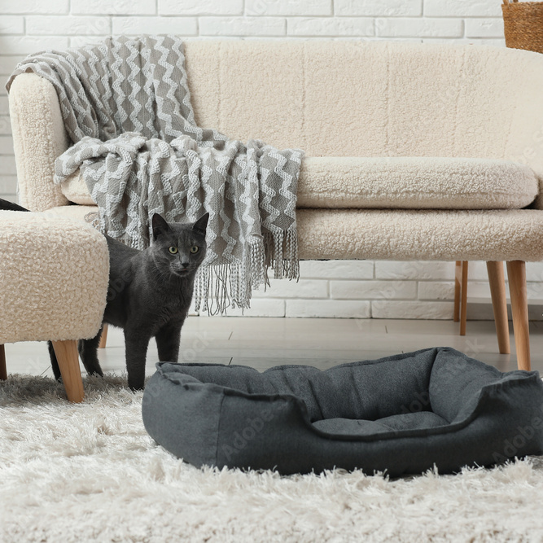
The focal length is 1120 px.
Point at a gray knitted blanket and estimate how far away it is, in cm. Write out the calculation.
Position in the image: (171, 163)
Edges: (49, 50), (295, 278)
Span in the image = sqrt((295 - 49)^2 + (278 - 50)^2) = 335 px
Real span ≈ 72.2 cm
Depth = focal length * real span / span in the image = 1120 * 72.2 / 335 = 241.4 cm
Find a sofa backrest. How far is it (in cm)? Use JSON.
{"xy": [404, 102], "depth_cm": 287.4}
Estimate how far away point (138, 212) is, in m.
2.39
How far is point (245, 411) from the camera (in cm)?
168.5
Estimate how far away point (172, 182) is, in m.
2.39
